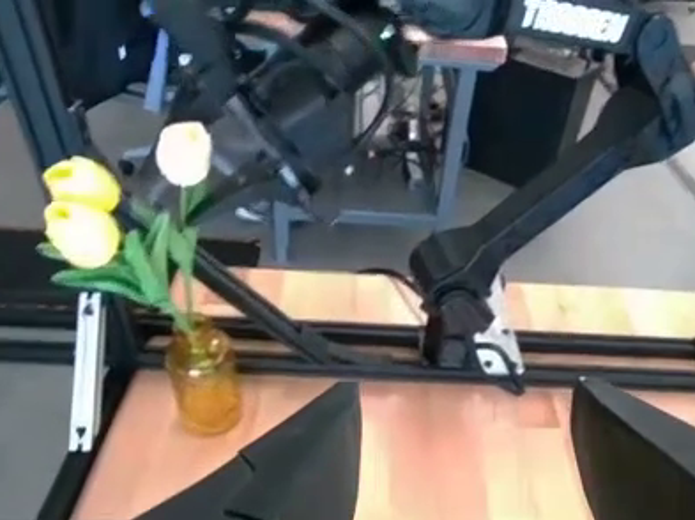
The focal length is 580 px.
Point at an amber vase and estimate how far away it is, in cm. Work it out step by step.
Pixel: (202, 384)
Opposite edges: (172, 380), (236, 364)
Size in the image = sqrt((236 - 172)**2 + (380 - 364)**2) = 66 px
Physical size ~ 5.9 cm
Distance from the camera = focal length * physical size / size in the image = 580 * 5.9 / 66 = 51.8 cm
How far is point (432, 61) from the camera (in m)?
1.67
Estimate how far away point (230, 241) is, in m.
2.08
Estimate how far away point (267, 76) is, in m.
0.38
